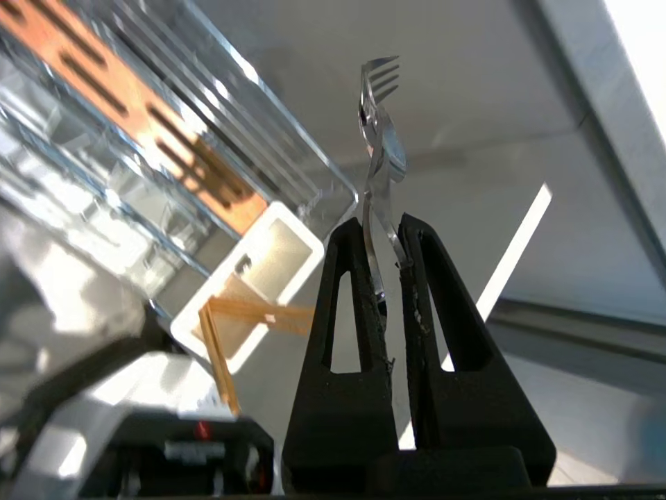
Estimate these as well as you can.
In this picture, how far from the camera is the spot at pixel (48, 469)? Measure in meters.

0.681 m

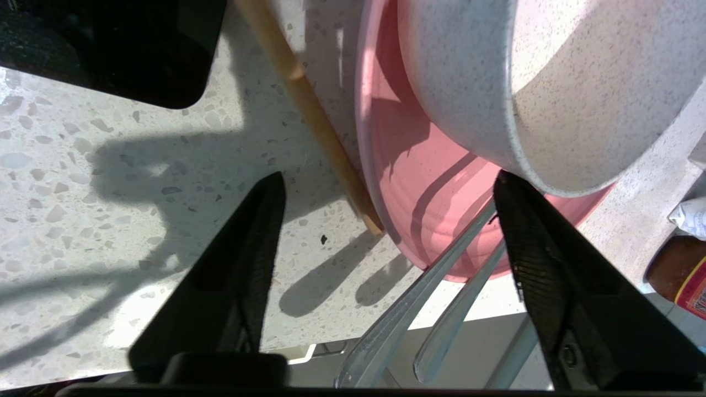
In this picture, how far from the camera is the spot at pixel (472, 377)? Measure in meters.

0.559 m

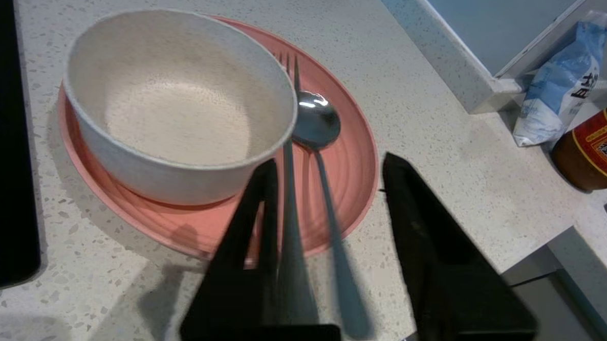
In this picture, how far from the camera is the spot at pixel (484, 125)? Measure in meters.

0.399 m

